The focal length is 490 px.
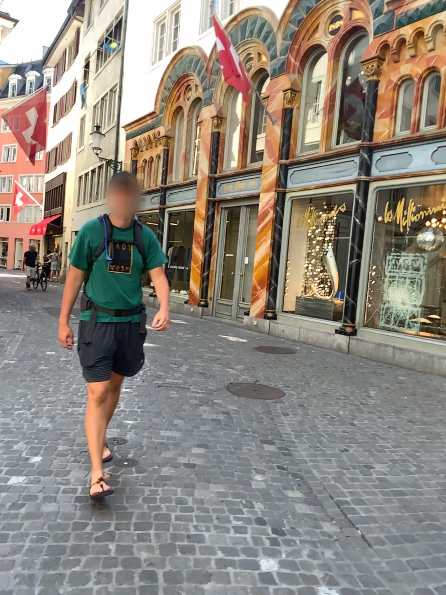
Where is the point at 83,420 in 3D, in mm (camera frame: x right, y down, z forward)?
(-1046, 931, 3691)

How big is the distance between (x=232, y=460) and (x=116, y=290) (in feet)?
4.92

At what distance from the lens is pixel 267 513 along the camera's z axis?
2.82 m

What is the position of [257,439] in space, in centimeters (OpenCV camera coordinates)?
(28, 118, 407)

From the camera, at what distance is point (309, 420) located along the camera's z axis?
4.69 metres

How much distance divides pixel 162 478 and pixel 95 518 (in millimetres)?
609

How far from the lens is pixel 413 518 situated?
2936 mm

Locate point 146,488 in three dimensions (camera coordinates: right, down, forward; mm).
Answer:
(-463, 1146, 2951)

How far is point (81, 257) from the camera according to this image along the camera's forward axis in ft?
9.90

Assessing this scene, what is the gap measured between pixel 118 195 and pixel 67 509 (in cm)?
176

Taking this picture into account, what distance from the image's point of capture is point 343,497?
124 inches

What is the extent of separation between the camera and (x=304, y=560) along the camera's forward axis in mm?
2412

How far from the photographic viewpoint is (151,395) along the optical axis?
16.3ft

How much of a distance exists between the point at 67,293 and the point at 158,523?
4.79 feet

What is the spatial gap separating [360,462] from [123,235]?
243 cm

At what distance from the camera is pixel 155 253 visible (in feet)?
10.4

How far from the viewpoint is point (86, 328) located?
3.02 meters
